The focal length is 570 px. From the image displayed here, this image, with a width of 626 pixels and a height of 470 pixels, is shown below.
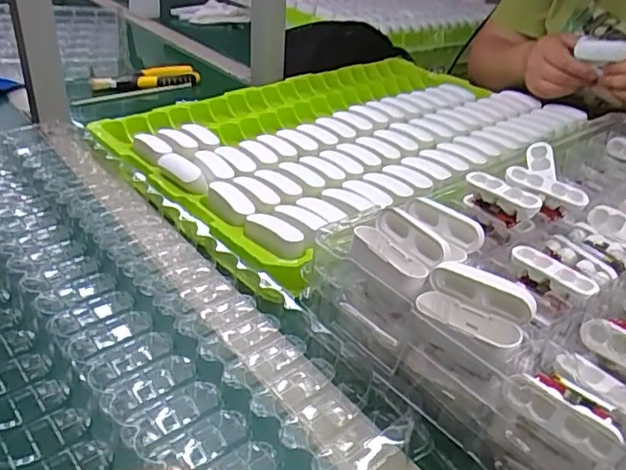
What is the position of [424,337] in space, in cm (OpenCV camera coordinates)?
(7.2, 6.6, 36.6)

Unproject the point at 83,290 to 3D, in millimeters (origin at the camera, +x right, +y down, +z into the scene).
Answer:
(-189, 46, 468)

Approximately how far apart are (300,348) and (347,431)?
8.1 centimetres

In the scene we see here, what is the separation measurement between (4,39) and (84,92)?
0.23 metres

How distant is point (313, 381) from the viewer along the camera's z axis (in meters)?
0.39

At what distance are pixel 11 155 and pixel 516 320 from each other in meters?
0.56

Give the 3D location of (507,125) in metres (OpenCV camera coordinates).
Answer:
(0.256, -0.143, 0.746)

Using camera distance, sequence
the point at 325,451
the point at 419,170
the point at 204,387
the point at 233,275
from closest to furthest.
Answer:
the point at 325,451
the point at 204,387
the point at 233,275
the point at 419,170

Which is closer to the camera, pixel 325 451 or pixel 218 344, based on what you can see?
pixel 325 451

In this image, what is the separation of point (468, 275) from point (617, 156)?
1.205 feet

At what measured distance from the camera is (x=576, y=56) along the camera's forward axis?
730 mm

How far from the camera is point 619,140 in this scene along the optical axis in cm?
60.4

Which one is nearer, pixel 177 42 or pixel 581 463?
pixel 581 463

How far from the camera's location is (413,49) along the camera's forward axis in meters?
1.18

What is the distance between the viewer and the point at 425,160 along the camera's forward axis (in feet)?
2.09

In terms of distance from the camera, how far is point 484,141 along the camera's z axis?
2.258ft

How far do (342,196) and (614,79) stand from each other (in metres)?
0.41

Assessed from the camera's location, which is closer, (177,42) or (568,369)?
(568,369)

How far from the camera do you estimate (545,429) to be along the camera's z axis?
31.0cm

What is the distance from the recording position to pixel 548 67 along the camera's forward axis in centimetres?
73.4

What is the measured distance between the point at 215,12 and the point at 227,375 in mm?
1081

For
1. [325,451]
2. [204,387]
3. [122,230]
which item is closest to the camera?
[325,451]

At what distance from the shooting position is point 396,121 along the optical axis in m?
0.72
